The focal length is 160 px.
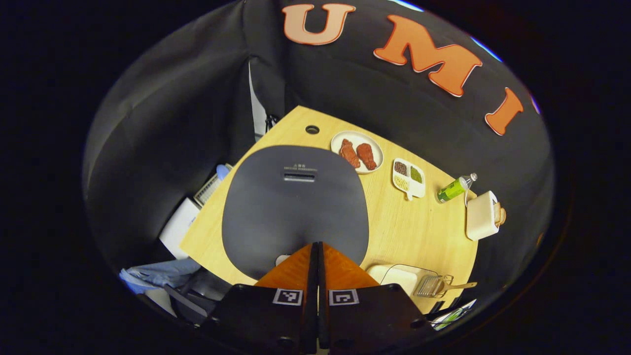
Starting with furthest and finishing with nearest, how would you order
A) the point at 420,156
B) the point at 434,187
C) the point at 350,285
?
the point at 420,156 > the point at 434,187 > the point at 350,285

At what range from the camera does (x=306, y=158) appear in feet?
0.86

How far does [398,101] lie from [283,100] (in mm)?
705

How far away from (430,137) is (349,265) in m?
0.67

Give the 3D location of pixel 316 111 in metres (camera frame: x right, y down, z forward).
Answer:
(0.003, -0.384, 0.697)

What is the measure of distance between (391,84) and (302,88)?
0.44 m

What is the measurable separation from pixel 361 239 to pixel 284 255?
0.360 ft

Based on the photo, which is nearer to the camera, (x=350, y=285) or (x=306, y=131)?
(x=350, y=285)

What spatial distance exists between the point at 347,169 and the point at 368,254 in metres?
0.28

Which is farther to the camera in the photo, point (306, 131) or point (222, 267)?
point (306, 131)

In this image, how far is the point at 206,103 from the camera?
0.56m

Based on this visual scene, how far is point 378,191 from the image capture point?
48.7cm

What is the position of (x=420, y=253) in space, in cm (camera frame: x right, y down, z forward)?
(33.7, 26.3, 37.0)

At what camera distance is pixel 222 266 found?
0.28 meters

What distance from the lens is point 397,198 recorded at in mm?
480

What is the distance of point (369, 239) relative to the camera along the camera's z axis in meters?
0.39

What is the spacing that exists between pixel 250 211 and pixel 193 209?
93.5 cm

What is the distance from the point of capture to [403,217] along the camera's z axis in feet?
1.45

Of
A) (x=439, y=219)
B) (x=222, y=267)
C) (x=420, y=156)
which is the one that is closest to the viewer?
(x=222, y=267)

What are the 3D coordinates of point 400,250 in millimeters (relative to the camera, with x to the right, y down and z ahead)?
(251, 234, 376)

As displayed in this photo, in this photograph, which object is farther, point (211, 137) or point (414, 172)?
point (211, 137)

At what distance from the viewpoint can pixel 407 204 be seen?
473 mm

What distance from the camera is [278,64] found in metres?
0.62
